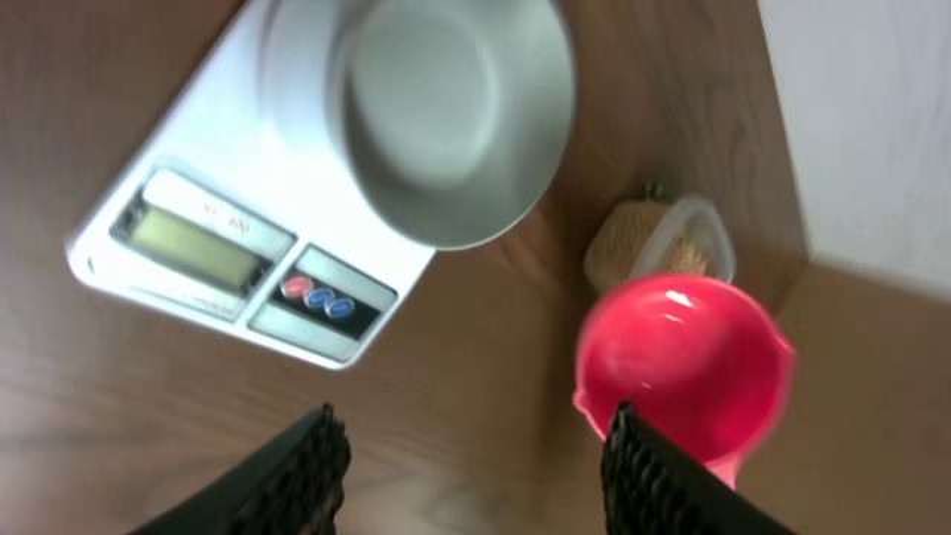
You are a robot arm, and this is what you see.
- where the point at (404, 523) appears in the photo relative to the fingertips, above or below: Below.
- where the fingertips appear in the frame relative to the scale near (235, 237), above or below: Below.
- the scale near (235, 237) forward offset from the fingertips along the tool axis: 13.6 centimetres.
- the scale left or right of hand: Left.
